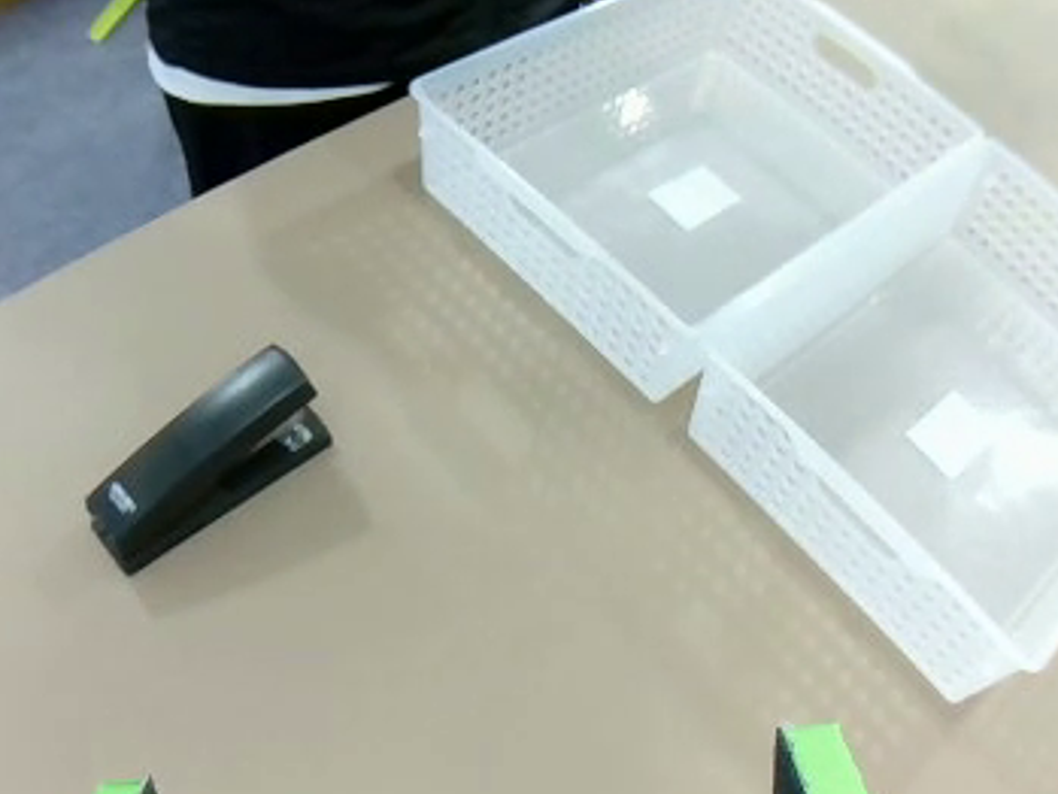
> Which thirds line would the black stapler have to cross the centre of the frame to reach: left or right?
right
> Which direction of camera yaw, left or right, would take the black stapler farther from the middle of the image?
right
